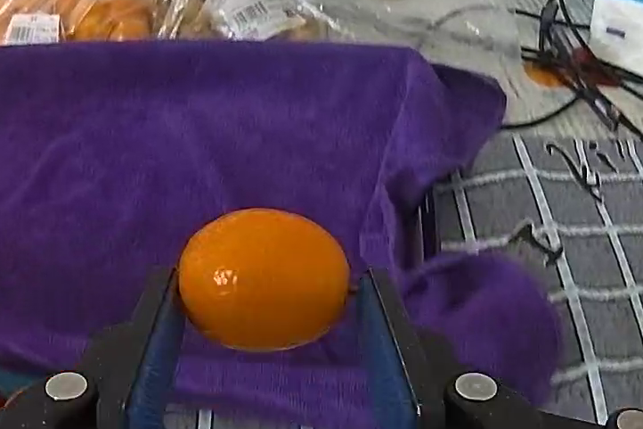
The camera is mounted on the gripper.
Would the test x > width / 2 evaluate to true for the purple towel located at <4, 226>?
Answer:
no
To grab the purple towel located at <4, 226>, should the gripper move toward the right or left side of the image?
Answer:
left
